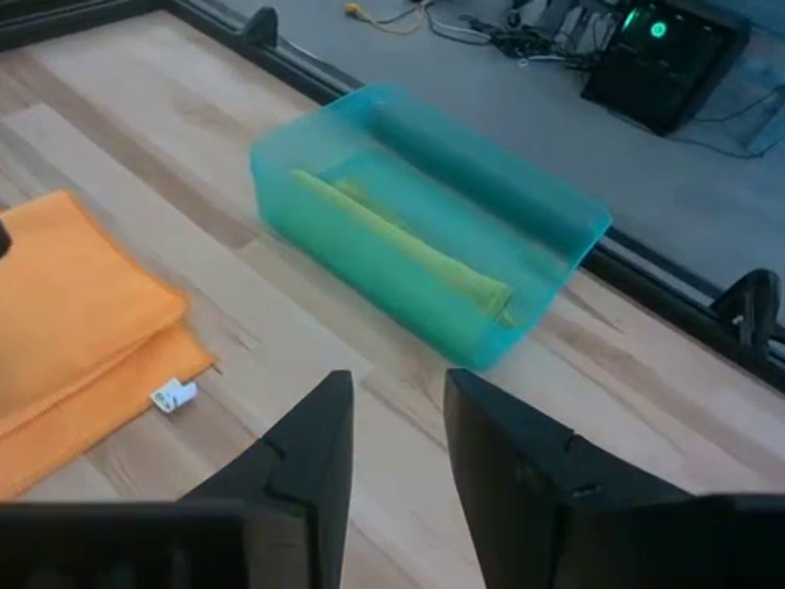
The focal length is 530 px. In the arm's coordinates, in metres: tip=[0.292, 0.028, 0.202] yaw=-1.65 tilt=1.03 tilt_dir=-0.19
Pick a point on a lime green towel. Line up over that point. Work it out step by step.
Lime green towel: pixel (399, 241)
Going straight down, the gripper lands at: (289, 584)
Gap right in the picture ≈ 0.062 m
Gap up in the picture ≈ 0.218 m
Picture right, in the arm's axes = (cos(yaw), sin(yaw)) = (cos(-1.65), sin(-1.65)) = (-0.079, -0.997)
Picture up, in the arm's axes = (-sin(yaw), cos(yaw)) = (0.997, -0.079)
Move = gap right · picture right + gap up · picture up = 0.062 · (-0.079, -0.997) + 0.218 · (0.997, -0.079) = (0.212, -0.079) m
Target = tip + move = (0.292, 0.028) + (0.212, -0.079) = (0.504, -0.051) m
Distance to move = √(0.212² + (-0.079)²) = 0.226 m
Lined up to begin with (within 0.02 m)? 0.226 ≥ 0.02, so no
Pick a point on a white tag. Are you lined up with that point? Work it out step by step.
White tag: pixel (169, 396)
Going straight down, the gripper lands at: (289, 584)
Gap right in the picture ≈ -0.084 m
Gap up in the picture ≈ 0.107 m
Picture right, in the arm's axes = (cos(yaw), sin(yaw)) = (cos(-1.65), sin(-1.65)) = (-0.079, -0.997)
Picture up, in the arm's axes = (-sin(yaw), cos(yaw)) = (0.997, -0.079)
Move = gap right · picture right + gap up · picture up = -0.084 · (-0.079, -0.997) + 0.107 · (0.997, -0.079) = (0.113, 0.075) m
Target = tip + move = (0.292, 0.028) + (0.113, 0.075) = (0.405, 0.103) m
Distance to move = √(0.113² + 0.075²) = 0.136 m
Lined up (within 0.02 m)? 0.136 ≥ 0.02, so no
